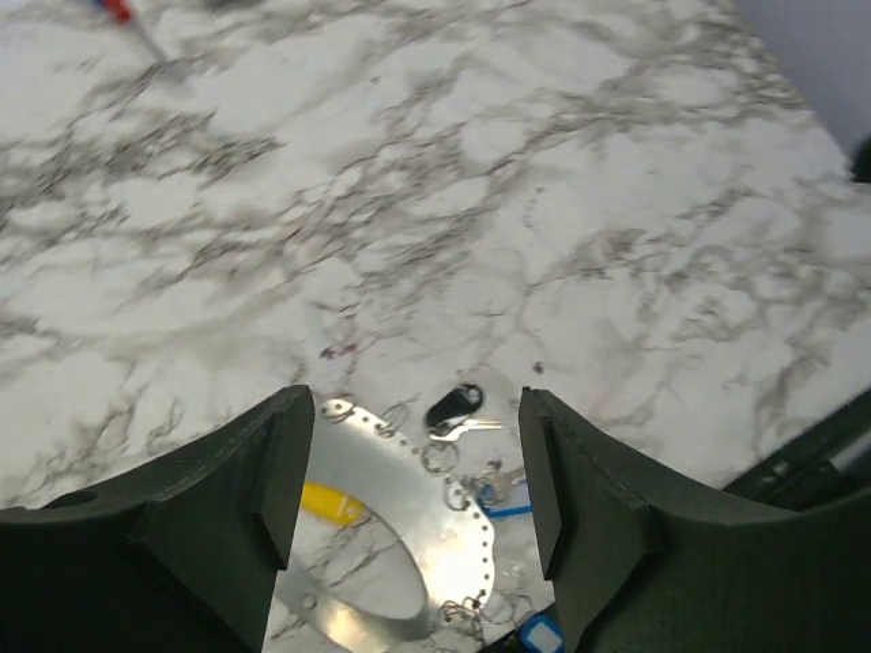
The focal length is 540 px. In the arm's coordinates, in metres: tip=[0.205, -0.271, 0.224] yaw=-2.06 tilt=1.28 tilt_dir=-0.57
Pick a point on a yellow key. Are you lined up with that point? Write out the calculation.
Yellow key: at (324, 502)
Spot straight below the gripper: (348, 485)
Gap right in the image ≈ -0.014 m
Gap up in the image ≈ -0.010 m
Image right, in the arm's axes = (cos(yaw), sin(yaw)) = (cos(-2.06), sin(-2.06)) = (-0.470, -0.883)
Image up, in the arm's axes = (-sin(yaw), cos(yaw)) = (0.883, -0.470)
Move = gap right · image right + gap up · image up = -0.014 · (-0.470, -0.883) + (-0.010) · (0.883, -0.470) = (-0.002, 0.017) m
Target = tip + move = (0.205, -0.271) + (-0.002, 0.017) = (0.203, -0.254) m
Length of the move = √((-0.002)² + 0.017²) = 0.017 m
Lined up (within 0.02 m)? 0.017 < 0.02, so yes
